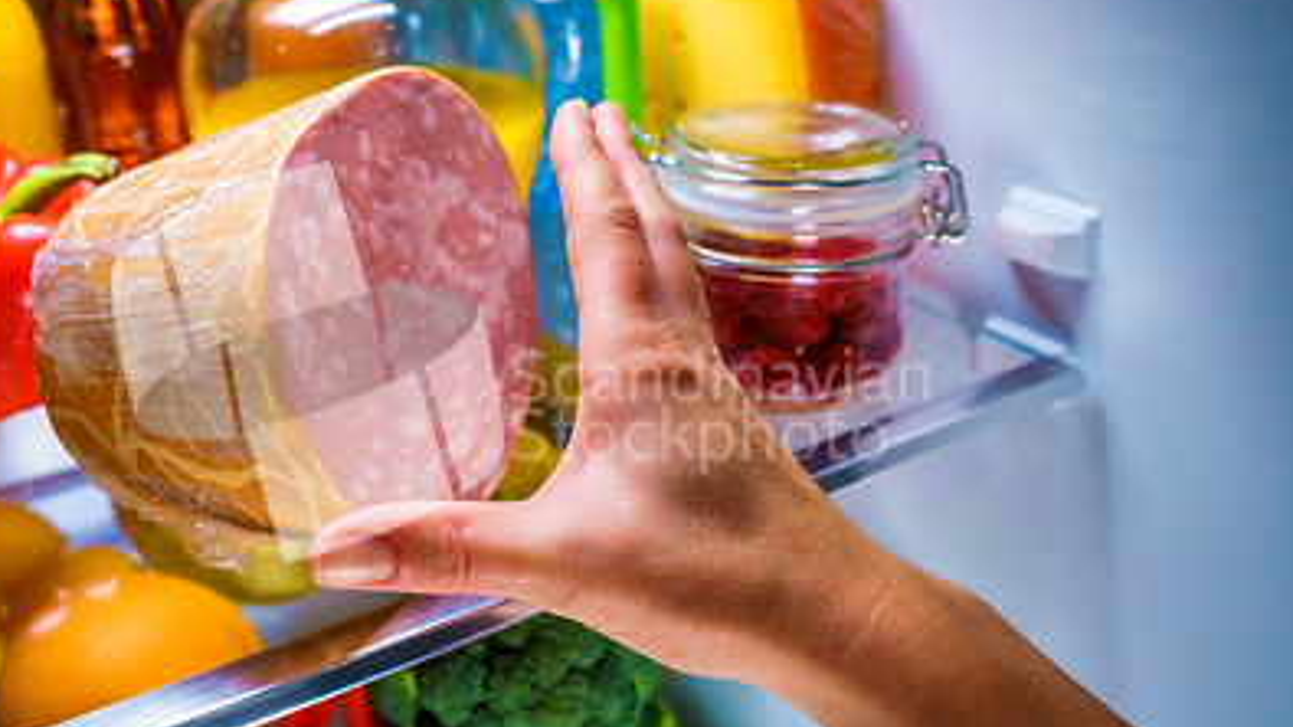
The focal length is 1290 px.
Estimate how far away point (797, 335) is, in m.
0.474
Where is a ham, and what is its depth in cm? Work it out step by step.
Position in the image: (296, 319)
Edges: (60, 437), (518, 201)
Span in the image = sqrt((518 - 60)**2 + (437 - 201)**2) = 515 px
Real span ~ 15.1 cm
Depth = focal length * real span / span in the image = 1290 * 15.1 / 515 = 37.8 cm
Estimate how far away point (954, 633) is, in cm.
35.8
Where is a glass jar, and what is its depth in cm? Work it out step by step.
Position in the image: (364, 34)
Edges: (184, 37), (541, 47)
Span in the image = sqrt((541 - 184)**2 + (47 - 37)**2) = 357 px
Real span ~ 13.8 cm
Depth = focal length * real span / span in the image = 1290 * 13.8 / 357 = 49.9 cm
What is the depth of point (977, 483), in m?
0.540
